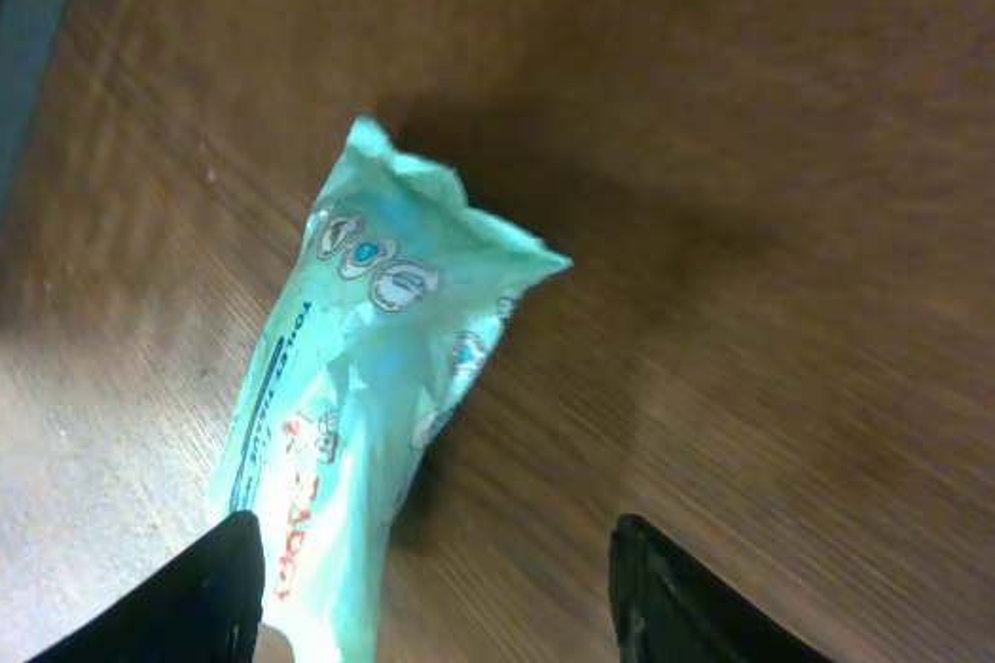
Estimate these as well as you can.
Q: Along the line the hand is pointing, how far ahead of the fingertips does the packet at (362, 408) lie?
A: 33 millimeters
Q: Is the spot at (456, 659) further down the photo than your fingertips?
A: yes
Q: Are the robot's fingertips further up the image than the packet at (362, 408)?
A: no
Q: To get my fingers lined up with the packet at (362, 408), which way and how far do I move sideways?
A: left 14 millimeters
